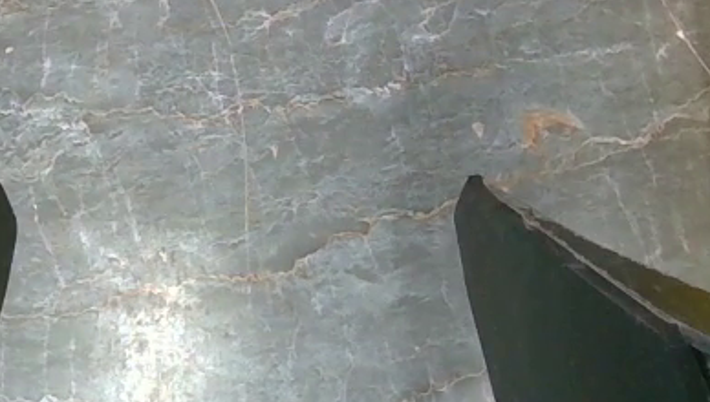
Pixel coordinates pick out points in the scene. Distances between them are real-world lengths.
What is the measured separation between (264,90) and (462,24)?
0.075 metres

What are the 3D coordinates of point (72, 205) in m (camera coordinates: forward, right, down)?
(0.299, -0.110, 0.002)

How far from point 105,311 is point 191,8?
0.121 metres

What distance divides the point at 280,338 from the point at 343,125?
0.079m

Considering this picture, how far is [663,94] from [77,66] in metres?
0.214

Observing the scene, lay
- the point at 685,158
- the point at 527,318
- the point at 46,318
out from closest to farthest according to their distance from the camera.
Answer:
1. the point at 527,318
2. the point at 685,158
3. the point at 46,318

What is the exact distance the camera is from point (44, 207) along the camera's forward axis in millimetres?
300

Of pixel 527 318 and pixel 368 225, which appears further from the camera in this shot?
pixel 368 225

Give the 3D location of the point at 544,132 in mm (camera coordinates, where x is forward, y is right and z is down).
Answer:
(280, 63, -24)

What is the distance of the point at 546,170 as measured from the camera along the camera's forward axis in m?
0.279

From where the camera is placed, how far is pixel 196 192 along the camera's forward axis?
293 millimetres

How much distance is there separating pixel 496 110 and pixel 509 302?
16.2 centimetres

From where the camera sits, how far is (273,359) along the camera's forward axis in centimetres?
28.6

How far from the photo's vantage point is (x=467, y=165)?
282 millimetres

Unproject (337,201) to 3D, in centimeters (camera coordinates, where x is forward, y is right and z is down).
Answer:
(28.7, -0.7, 0.0)

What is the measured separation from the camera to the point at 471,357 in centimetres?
27.9

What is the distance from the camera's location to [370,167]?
0.286 metres

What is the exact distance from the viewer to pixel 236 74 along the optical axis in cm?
29.4

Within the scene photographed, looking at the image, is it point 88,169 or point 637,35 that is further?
point 88,169

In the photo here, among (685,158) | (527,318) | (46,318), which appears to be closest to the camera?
(527,318)

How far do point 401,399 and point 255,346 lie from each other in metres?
0.053

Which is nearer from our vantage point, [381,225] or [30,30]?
[381,225]

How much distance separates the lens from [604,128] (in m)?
0.278
